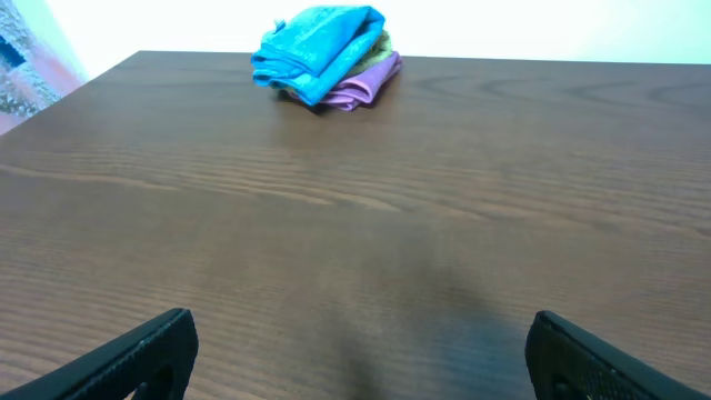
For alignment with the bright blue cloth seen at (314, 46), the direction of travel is left.
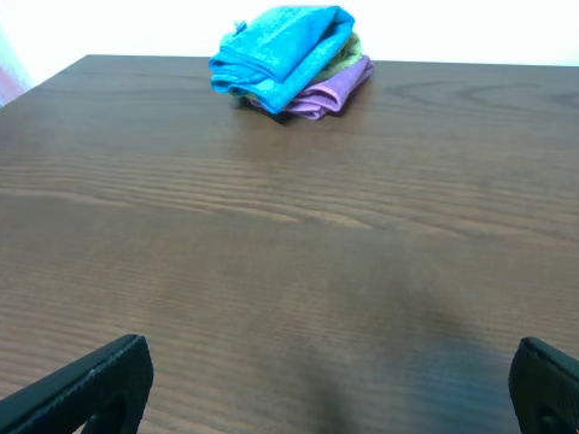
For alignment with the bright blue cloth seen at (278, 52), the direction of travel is left.
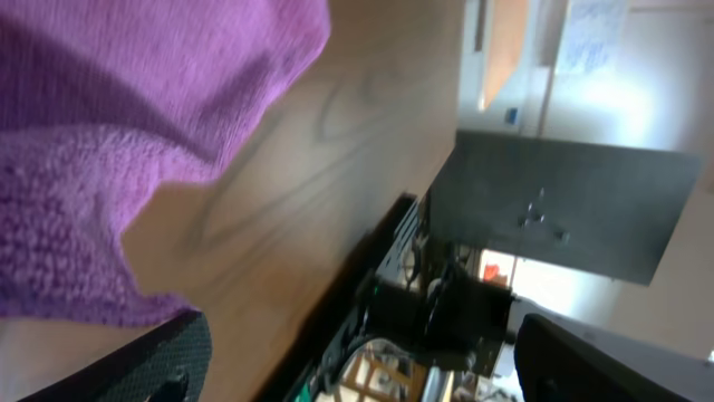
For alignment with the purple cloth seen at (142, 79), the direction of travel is left.
